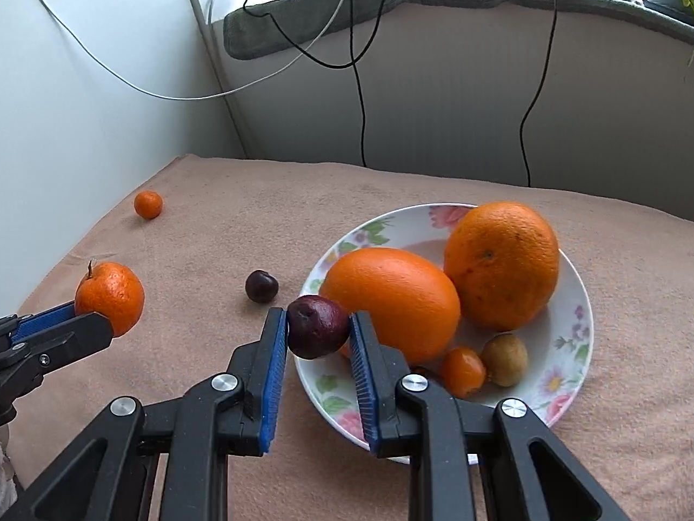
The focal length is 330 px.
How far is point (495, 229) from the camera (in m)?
0.156
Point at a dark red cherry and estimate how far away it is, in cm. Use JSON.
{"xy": [317, 327], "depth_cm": 11.2}
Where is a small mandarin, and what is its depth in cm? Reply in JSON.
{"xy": [149, 205], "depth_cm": 37.5}
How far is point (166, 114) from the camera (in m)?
0.465
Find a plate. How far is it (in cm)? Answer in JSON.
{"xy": [578, 327], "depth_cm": 13.8}
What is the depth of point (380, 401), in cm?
7.3
